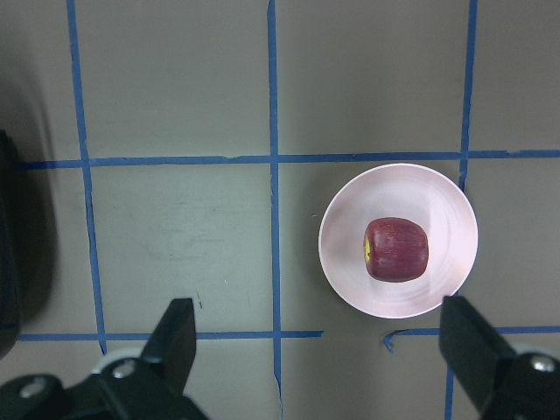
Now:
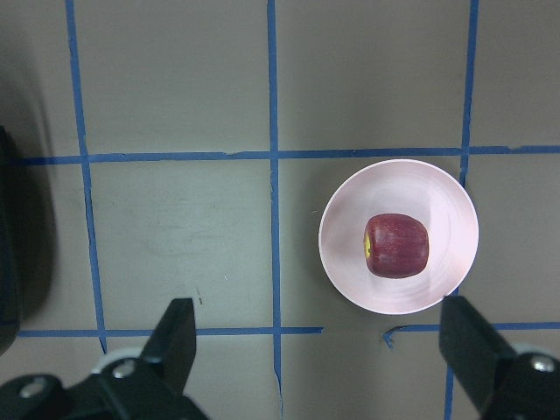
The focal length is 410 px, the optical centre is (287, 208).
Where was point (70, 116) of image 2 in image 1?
[71, 121]
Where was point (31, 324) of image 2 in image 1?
[31, 328]
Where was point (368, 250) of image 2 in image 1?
[368, 254]
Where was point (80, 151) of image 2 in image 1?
[80, 155]
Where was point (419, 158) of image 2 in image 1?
[419, 163]
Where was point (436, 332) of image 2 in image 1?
[436, 336]
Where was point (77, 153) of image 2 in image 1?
[78, 157]
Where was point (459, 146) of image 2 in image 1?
[458, 150]
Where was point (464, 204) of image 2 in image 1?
[463, 208]
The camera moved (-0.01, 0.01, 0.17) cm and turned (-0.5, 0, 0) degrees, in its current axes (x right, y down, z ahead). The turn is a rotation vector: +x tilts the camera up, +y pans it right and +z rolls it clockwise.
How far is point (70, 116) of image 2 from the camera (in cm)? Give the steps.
In image 1: (71, 121)
Lens distortion: small
Corrected for the turn = (71, 121) rotated by (0.5, 0, 0) degrees = (71, 117)
Parallax in x = 71 - 70 = 1 px, too small to triangulate
Depth ≈ 50.6 cm
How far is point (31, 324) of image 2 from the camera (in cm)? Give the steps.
In image 1: (31, 328)
Lens distortion: small
Corrected for the turn = (31, 328) rotated by (0.5, 0, 0) degrees = (32, 324)
Parallax in x = 32 - 31 = 1 px, too small to triangulate
Depth ≈ 55.4 cm
